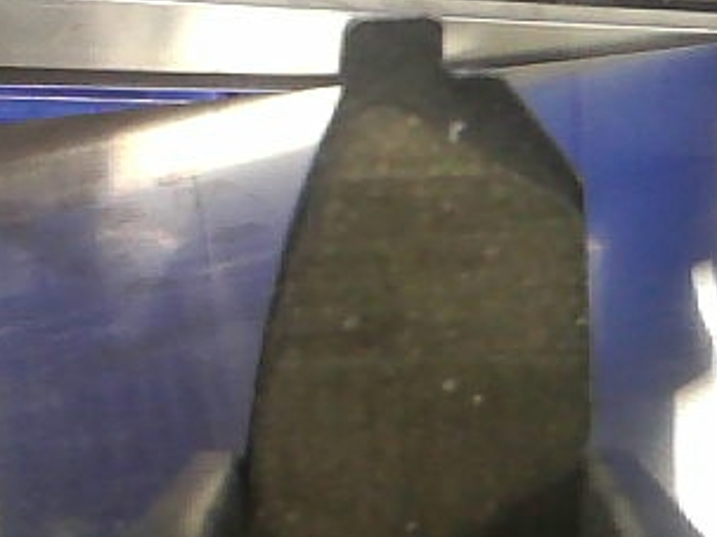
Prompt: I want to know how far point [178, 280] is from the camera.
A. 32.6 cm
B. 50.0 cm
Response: B. 50.0 cm

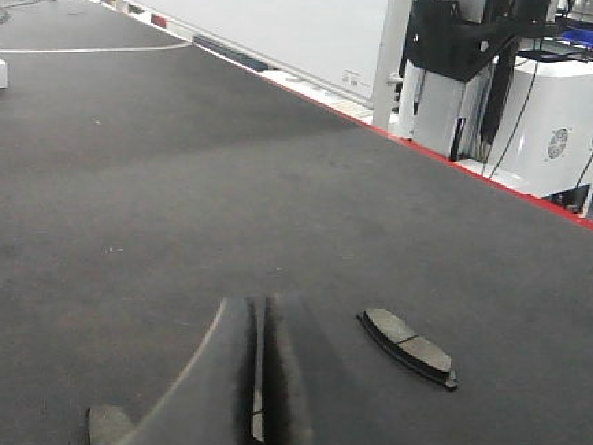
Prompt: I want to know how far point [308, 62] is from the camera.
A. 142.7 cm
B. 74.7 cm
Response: A. 142.7 cm

